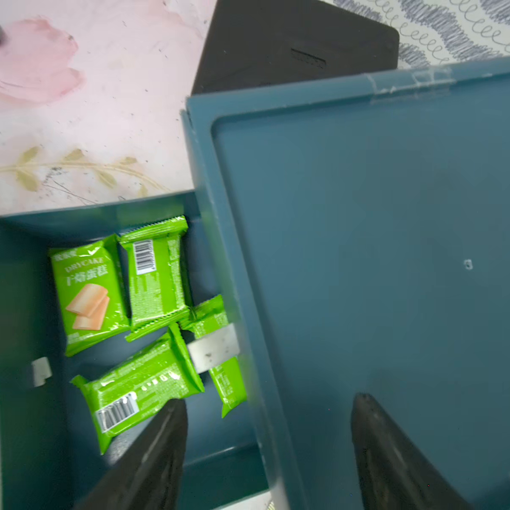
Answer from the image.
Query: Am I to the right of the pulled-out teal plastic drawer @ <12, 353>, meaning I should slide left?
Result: Yes.
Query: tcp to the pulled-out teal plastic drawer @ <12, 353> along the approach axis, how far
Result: 68 mm forward.
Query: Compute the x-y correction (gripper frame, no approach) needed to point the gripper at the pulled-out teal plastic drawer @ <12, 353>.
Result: 158 mm left, then 44 mm down.
